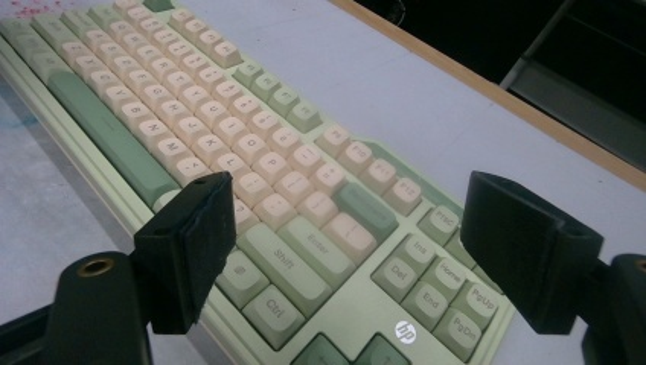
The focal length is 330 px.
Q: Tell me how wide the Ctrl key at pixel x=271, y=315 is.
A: 2.1 centimeters.
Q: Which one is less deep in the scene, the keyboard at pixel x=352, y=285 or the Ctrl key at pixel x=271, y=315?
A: The Ctrl key.
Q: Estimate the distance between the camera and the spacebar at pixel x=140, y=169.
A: 17.3 centimeters.
